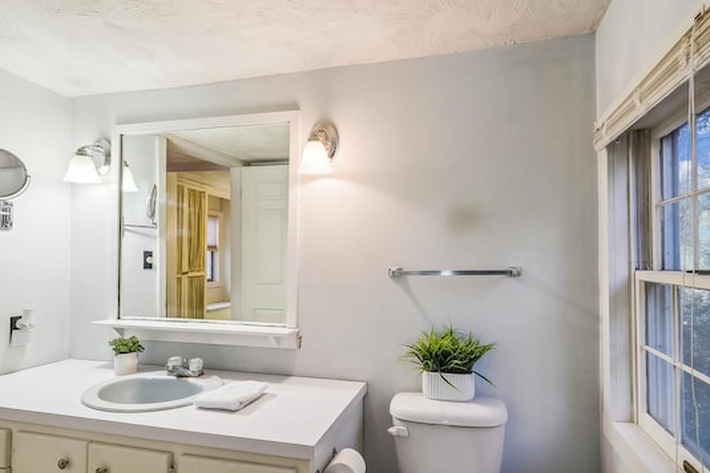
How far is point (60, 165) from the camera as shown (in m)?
2.12

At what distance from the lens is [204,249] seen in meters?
1.87

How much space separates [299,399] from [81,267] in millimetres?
1448

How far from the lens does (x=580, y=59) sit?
144 centimetres

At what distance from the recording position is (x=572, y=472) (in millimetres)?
1382

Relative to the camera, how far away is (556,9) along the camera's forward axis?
130 cm

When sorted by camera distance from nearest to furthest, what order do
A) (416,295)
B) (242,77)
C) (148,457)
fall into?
(148,457), (416,295), (242,77)

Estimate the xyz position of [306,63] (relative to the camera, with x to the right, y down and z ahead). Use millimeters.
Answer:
(-202, -744, 1711)

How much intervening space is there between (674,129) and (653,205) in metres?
0.24

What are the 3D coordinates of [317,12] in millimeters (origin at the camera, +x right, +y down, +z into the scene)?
(-124, -766, 1365)

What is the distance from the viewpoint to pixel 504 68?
152cm

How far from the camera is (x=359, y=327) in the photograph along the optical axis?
165 cm

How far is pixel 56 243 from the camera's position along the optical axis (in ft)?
6.85

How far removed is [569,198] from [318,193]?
102 cm

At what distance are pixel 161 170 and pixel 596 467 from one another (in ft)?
7.42

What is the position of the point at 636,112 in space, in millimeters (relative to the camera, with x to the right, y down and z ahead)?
(752, -331, 999)

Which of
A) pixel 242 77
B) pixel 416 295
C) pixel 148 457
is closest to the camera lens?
pixel 148 457

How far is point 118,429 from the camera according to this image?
1.30 metres

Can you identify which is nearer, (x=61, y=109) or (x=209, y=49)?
(x=209, y=49)

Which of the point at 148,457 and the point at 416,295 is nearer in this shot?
the point at 148,457

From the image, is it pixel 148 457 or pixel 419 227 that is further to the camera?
pixel 419 227

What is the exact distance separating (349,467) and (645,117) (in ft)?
4.43

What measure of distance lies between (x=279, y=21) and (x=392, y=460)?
5.72 ft
